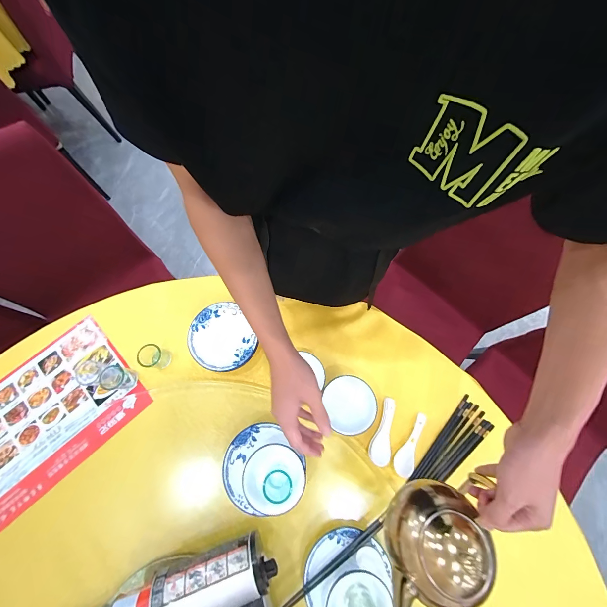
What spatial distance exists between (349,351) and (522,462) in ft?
1.346

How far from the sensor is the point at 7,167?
2.270 feet

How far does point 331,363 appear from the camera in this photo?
68.4 centimetres

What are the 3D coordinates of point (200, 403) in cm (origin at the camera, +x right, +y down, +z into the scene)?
(-23.3, 22.8, 63.4)

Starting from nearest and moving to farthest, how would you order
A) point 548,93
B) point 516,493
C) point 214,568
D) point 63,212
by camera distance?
point 548,93
point 516,493
point 214,568
point 63,212

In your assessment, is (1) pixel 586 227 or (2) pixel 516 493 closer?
(1) pixel 586 227

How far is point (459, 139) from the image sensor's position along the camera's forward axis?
0.221 meters

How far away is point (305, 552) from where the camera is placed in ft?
1.827

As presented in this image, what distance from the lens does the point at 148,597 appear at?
0.453m

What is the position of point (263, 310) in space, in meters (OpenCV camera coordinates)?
(-0.057, 0.010, 0.396)

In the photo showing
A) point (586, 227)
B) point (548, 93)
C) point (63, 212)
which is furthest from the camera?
point (63, 212)

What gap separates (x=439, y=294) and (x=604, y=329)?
780 mm

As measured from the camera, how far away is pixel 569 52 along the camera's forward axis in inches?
8.57

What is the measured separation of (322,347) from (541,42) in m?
0.582

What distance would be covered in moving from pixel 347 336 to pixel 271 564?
46.0 centimetres

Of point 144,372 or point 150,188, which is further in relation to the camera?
point 150,188

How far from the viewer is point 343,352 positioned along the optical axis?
2.275 ft

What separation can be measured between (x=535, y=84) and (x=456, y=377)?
583 mm

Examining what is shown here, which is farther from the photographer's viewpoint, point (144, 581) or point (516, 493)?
point (144, 581)

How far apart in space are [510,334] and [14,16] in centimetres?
294.8

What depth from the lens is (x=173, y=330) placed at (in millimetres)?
701

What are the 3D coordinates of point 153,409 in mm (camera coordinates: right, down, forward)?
(-345, 245, 644)

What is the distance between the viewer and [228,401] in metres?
0.638
